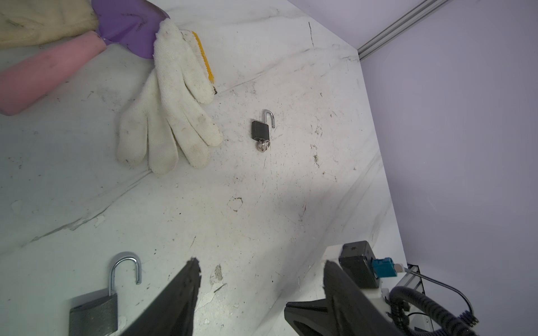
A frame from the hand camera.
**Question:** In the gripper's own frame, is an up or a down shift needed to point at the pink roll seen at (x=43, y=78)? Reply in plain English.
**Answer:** To aim directly at the pink roll seen at (x=43, y=78), the end effector must shift, in its own frame, up.

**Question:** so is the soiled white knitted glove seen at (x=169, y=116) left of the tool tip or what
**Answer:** yes

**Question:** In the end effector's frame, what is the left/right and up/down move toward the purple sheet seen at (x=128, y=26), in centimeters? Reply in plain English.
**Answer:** In the gripper frame, pointing the fingers straight at the purple sheet seen at (x=128, y=26) calls for a shift of 14.9 cm left and 12.4 cm up.

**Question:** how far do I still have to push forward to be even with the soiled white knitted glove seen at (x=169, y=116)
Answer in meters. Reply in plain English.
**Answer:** The axial distance from the jaws to the soiled white knitted glove seen at (x=169, y=116) is 0.166 m.

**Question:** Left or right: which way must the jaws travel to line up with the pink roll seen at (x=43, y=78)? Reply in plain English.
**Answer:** In the photo, the pink roll seen at (x=43, y=78) is found to the left of the gripper.

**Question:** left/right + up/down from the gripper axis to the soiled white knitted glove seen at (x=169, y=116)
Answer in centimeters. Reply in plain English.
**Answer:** The sideways and vertical offset from the gripper's axis to the soiled white knitted glove seen at (x=169, y=116) is 11.0 cm left and 3.5 cm up.

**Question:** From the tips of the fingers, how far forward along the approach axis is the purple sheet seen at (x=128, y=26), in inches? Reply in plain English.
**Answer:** The approach depth from the fingertips to the purple sheet seen at (x=128, y=26) is about 7.7 in.

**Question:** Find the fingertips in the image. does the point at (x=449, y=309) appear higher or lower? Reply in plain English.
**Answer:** The point at (x=449, y=309) is lower in the image.

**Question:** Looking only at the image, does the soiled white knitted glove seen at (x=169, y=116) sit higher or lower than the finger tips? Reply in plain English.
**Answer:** The soiled white knitted glove seen at (x=169, y=116) is higher in the image.

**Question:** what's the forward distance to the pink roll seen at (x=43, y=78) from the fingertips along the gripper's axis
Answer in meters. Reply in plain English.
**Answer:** Moving straight along its axis, the tool tip reaches the level of the pink roll seen at (x=43, y=78) after 0.119 m.

